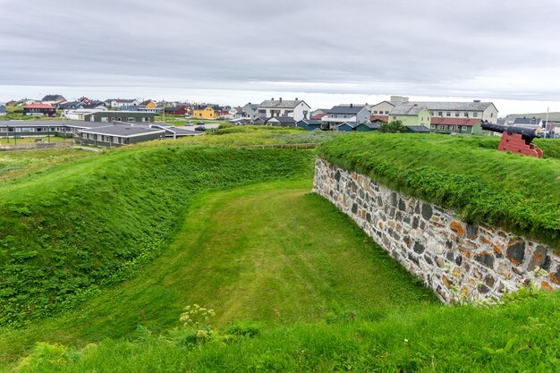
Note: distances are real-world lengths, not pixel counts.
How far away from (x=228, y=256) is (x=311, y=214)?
17.6ft

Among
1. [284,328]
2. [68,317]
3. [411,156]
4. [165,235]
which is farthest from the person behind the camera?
[165,235]

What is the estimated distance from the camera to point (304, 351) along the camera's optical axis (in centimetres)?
495

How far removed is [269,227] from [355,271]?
5392mm

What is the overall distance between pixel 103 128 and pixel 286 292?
6186 centimetres

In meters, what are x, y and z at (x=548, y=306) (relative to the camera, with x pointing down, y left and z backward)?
(1.70, -3.82, -5.39)

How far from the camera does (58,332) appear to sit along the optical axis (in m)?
9.39

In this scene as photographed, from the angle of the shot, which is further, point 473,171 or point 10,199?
point 10,199

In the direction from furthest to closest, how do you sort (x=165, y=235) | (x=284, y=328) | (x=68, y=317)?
1. (x=165, y=235)
2. (x=68, y=317)
3. (x=284, y=328)

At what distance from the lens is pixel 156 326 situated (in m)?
9.59

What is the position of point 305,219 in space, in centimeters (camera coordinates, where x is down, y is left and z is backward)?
(150, -115, -1717)

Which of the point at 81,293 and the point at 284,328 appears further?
the point at 81,293

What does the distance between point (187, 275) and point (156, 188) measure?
10384 mm

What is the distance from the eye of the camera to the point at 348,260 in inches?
502

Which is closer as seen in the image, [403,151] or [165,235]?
[403,151]

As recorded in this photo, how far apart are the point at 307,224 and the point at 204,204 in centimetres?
728

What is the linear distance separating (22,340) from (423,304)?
9.35m

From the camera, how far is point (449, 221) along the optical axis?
9.73 metres

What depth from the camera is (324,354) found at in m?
4.87

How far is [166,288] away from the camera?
38.1ft

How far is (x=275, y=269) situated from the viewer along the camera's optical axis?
40.9 feet

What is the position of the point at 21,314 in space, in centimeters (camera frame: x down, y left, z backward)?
(331, 670, -983)

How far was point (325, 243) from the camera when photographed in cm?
1427
